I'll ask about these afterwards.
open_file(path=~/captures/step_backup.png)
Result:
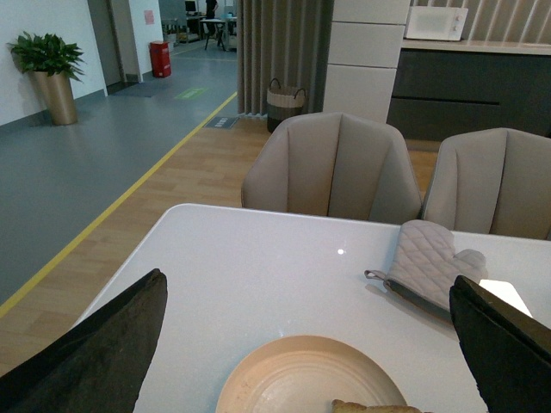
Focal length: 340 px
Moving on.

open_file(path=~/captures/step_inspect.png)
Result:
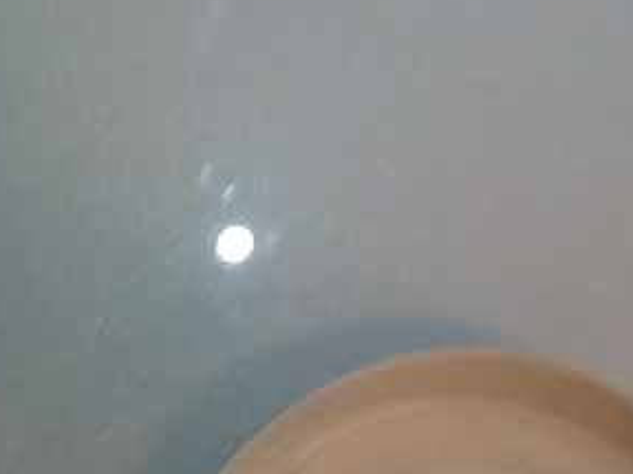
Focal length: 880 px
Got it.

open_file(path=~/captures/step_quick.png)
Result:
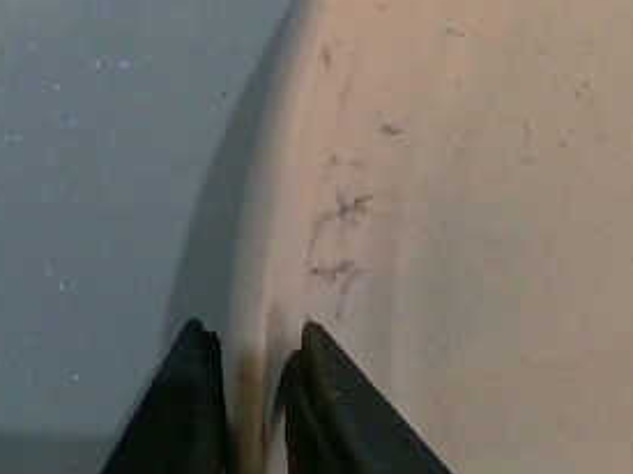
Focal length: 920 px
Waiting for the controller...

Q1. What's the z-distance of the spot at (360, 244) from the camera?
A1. 114 mm.

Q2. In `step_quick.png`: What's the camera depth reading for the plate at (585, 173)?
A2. 125 mm.

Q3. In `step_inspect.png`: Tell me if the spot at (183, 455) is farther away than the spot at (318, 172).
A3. No.

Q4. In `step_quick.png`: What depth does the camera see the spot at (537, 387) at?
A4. 126 mm.

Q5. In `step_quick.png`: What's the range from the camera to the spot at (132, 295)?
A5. 122 mm.

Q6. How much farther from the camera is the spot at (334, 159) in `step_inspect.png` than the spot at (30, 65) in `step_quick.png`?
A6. 235 mm.

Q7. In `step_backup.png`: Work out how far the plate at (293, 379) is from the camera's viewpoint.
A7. 453 mm.

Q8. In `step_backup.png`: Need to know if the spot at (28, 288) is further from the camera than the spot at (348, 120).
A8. Yes.

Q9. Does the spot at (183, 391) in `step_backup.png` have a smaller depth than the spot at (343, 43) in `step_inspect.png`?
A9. No.

